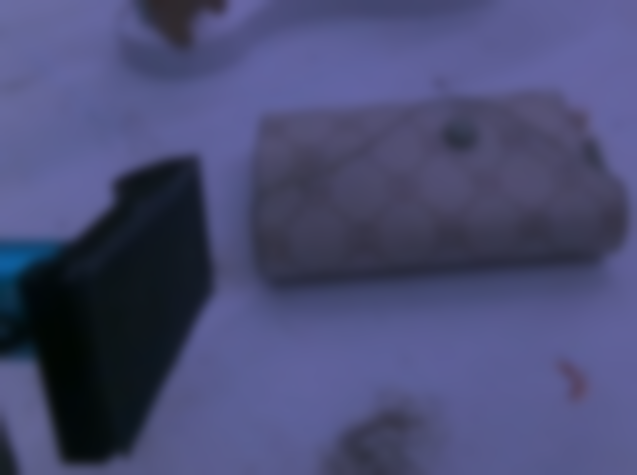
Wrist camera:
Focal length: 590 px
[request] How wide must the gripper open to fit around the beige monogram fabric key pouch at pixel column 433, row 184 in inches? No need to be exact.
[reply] 2 in
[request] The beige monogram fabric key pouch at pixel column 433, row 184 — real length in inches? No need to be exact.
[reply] 4 in
